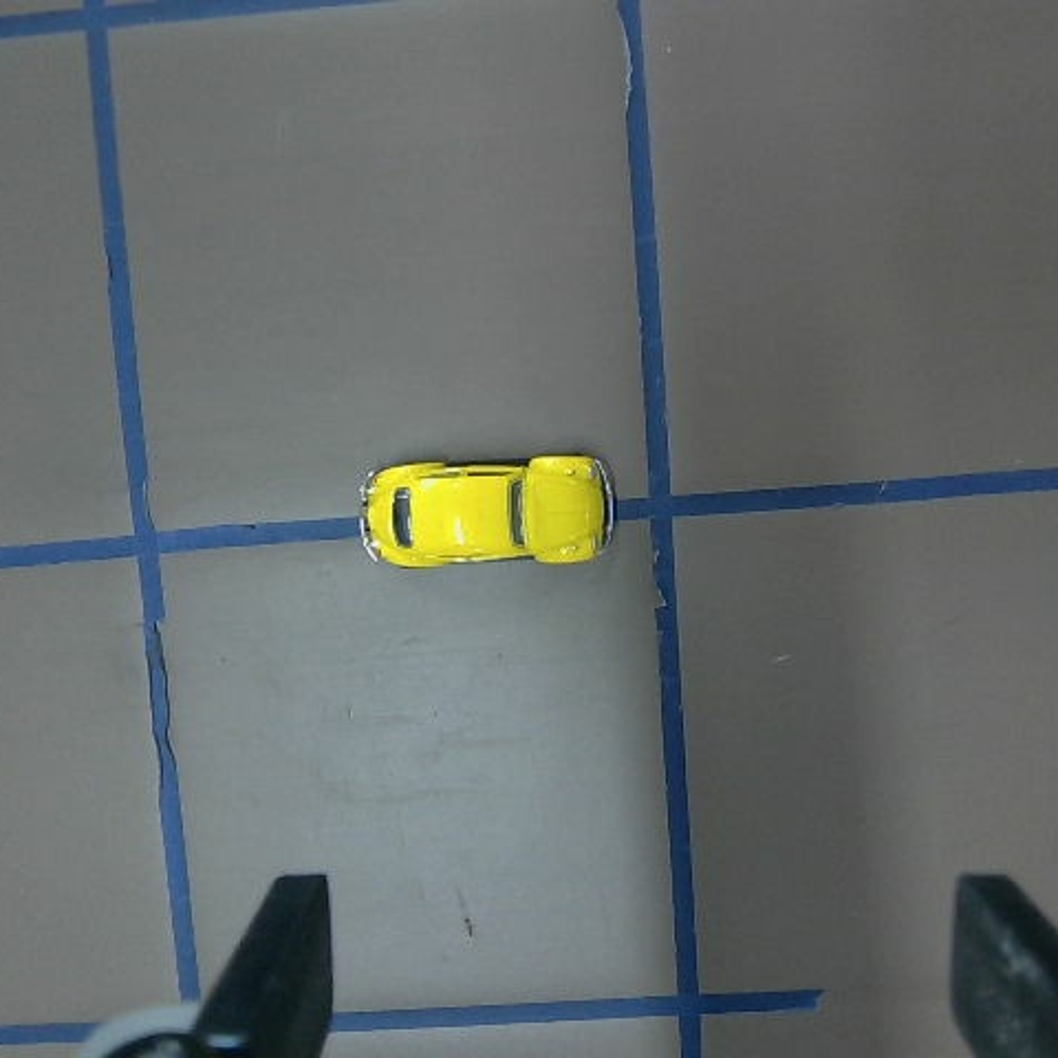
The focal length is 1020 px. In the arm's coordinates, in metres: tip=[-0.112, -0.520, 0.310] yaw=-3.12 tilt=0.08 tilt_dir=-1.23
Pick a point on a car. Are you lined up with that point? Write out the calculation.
Car: at (541, 508)
Spot straight below the gripper: (605, 633)
Error right in the image ~ -0.028 m
Error up in the image ~ 0.059 m
Image right, in the arm's axes = (cos(yaw), sin(yaw)) = (cos(-3.12), sin(-3.12)) = (-1.000, -0.022)
Image up, in the arm's axes = (-sin(yaw), cos(yaw)) = (0.022, -1.000)
Move = error right * image right + error up * image up = -0.028 * (-1.000, -0.022) + 0.059 * (0.022, -1.000) = (0.029, -0.058) m
Goal = tip + move = (-0.112, -0.520) + (0.029, -0.058) = (-0.083, -0.578) m
Distance to move = sqrt(0.029**2 + (-0.058)**2) = 0.065 m
Lined up (within 0.02 m)? 0.065 >= 0.02, so no
